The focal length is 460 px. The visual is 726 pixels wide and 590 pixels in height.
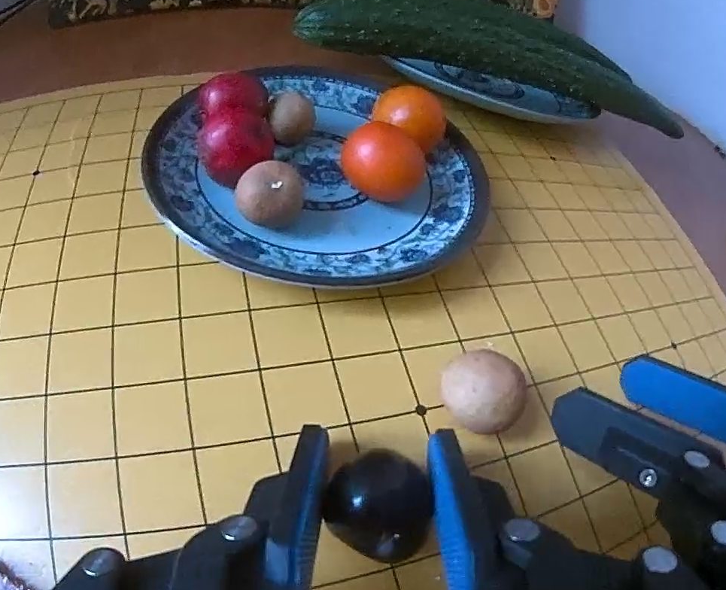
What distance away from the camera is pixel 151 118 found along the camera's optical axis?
20.4cm

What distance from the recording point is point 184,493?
4.40 inches

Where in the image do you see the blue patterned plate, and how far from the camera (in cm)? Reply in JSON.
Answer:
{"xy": [454, 230], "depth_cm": 18.1}

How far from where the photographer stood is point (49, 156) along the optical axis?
0.579ft

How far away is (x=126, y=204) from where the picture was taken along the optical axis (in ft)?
0.551

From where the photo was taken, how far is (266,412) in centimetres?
13.2

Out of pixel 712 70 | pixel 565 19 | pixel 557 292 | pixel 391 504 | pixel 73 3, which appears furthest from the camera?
pixel 565 19

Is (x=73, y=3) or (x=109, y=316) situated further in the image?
(x=73, y=3)

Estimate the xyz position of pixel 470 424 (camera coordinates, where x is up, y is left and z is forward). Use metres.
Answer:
(-0.038, -0.032, 0.130)

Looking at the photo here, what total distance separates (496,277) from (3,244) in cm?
20.6

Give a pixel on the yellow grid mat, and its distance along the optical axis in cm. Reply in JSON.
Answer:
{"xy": [91, 335], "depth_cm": 13.2}

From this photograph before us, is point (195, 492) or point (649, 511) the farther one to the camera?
point (649, 511)

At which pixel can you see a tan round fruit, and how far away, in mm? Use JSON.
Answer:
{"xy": [484, 391], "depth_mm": 128}

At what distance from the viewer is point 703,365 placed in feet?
0.611

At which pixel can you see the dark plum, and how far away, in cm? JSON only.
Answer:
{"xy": [380, 514], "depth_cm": 9.7}

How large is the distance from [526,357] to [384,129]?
104 mm

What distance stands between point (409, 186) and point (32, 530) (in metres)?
0.177

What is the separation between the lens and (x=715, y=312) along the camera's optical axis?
0.705 feet

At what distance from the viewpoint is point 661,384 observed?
0.459 ft

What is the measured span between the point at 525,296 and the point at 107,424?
0.530 feet

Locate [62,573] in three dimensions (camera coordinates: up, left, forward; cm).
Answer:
(-7.4, 8.3, 8.8)
